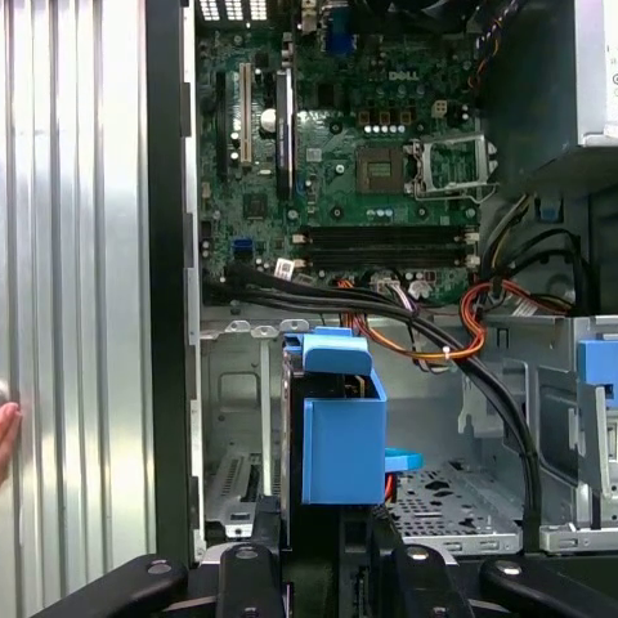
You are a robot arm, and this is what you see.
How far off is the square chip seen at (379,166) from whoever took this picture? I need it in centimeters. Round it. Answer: 45
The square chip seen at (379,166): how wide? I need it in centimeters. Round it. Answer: 4
